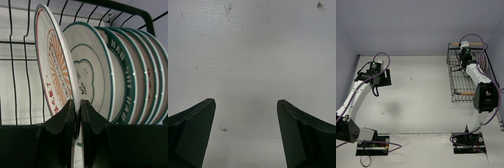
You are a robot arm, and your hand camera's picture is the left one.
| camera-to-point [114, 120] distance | 19.9 cm |
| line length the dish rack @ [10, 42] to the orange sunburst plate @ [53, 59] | 14.9 cm |
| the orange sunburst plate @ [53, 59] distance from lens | 18.6 cm |
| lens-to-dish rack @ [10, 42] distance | 27.3 cm |
